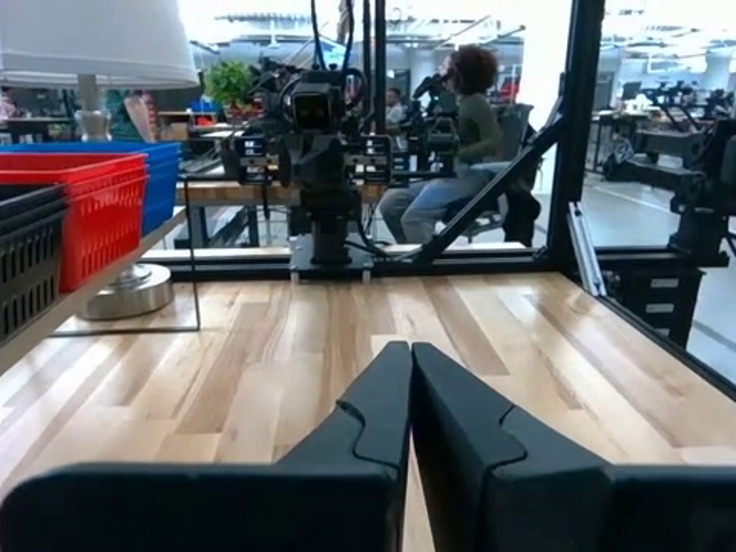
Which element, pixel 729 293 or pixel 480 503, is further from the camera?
pixel 729 293

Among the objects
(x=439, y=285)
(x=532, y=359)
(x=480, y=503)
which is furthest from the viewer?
(x=439, y=285)

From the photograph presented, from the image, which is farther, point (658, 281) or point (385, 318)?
point (658, 281)

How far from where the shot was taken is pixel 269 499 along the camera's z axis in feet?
0.111

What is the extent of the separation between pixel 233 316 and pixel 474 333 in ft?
0.988

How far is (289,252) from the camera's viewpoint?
33.76 inches

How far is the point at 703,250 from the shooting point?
0.804 m

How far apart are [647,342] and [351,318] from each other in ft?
1.130

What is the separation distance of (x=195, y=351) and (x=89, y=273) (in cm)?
23.7

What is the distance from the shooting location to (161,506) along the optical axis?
0.110ft

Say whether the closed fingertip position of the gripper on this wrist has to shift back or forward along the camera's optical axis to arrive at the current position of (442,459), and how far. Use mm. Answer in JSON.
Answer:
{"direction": "back", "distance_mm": 34}

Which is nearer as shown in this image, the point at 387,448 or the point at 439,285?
the point at 387,448

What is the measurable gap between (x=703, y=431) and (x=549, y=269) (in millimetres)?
418

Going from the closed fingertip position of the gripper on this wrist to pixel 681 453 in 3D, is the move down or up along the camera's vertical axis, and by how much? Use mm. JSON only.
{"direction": "down", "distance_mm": 117}

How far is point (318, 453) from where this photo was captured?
60 mm

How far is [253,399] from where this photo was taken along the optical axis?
17.93 inches

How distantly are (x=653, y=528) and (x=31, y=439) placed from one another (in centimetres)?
48.0

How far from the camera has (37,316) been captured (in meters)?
0.266

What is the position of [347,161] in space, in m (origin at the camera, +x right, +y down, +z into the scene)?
(-0.025, -0.138, 0.603)

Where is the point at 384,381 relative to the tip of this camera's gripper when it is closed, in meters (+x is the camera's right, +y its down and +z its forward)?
(-0.009, -0.003, -0.027)

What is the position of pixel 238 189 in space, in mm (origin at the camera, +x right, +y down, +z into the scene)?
(-469, -313, 1807)

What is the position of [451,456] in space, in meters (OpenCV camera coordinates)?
(0.012, 0.026, 0.071)

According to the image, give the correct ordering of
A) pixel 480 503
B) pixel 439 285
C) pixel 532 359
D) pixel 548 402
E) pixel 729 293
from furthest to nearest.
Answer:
pixel 729 293 → pixel 439 285 → pixel 532 359 → pixel 548 402 → pixel 480 503

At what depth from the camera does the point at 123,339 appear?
57.3cm

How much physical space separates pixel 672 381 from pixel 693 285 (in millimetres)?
415

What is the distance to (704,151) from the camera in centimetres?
73.9

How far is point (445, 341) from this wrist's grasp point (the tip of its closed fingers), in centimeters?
46.7
